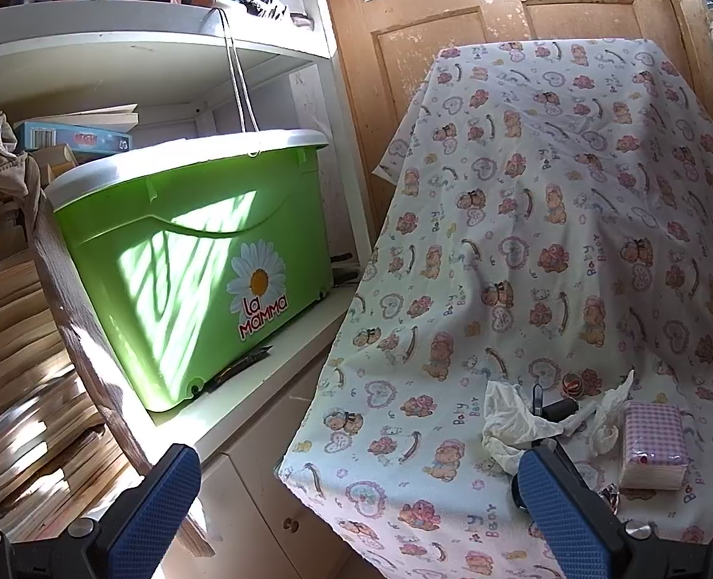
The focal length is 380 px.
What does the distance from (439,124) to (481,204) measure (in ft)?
0.53

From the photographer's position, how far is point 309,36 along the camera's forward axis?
50.6cm

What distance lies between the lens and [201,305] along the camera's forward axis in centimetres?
39.6

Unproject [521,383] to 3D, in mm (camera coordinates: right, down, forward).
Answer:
(161, 87, 335)

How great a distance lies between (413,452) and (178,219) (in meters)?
0.32

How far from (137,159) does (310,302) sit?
1.172 feet

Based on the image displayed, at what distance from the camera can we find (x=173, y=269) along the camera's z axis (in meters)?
0.36

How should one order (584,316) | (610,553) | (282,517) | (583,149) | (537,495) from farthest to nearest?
(282,517) → (583,149) → (584,316) → (537,495) → (610,553)

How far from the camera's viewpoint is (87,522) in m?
0.06

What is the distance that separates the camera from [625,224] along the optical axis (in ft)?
1.01

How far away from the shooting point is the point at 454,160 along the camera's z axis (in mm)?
478

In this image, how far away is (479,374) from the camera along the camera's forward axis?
0.36m

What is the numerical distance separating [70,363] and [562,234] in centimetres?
50.3

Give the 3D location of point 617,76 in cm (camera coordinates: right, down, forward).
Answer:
(36.9, -32.4, 38.8)

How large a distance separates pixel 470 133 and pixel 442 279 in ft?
0.69

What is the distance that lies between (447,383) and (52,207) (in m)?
0.41

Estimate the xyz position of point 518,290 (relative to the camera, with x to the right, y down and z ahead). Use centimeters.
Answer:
(16.7, -0.2, 36.8)

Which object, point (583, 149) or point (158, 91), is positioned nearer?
point (583, 149)

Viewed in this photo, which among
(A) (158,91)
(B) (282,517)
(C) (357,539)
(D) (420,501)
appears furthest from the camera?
(A) (158,91)

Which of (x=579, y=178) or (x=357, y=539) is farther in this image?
(x=579, y=178)

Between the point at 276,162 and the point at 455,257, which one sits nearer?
the point at 455,257

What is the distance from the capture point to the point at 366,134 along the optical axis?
2.495 feet

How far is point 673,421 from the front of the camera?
19.8cm
